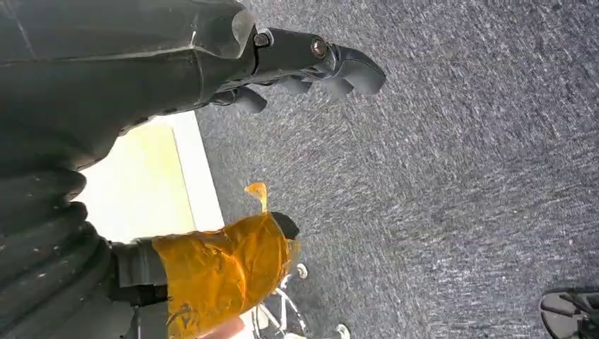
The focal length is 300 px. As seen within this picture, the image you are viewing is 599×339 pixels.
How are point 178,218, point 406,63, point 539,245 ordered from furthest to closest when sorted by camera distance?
point 178,218
point 406,63
point 539,245

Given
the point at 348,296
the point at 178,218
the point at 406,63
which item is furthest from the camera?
the point at 178,218

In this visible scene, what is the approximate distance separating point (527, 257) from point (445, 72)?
1.039 feet

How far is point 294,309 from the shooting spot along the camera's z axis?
2.844 ft

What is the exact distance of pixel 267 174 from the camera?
0.922 metres

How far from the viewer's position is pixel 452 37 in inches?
19.39

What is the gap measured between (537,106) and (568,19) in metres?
0.112

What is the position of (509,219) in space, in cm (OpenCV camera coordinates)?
(31.3, 7.5, 45.9)

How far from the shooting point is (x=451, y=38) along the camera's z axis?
19.45 inches

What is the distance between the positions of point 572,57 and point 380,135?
0.307 m

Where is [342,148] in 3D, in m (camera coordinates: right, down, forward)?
(0.085, -0.051, 0.694)

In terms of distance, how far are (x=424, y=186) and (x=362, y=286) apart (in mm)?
283

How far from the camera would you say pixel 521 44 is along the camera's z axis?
16.79 inches

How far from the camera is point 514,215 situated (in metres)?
0.454

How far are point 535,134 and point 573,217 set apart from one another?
4.77 inches

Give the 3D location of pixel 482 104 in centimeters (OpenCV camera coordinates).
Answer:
(27.9, -10.4, 47.0)

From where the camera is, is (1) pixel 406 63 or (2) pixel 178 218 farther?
(2) pixel 178 218

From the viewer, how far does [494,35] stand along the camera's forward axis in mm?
449

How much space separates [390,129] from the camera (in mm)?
595

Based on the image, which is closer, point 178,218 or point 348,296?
point 348,296

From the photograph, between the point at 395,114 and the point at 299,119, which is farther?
the point at 299,119

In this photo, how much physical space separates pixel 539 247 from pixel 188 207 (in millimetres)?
1102

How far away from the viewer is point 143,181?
1.108m
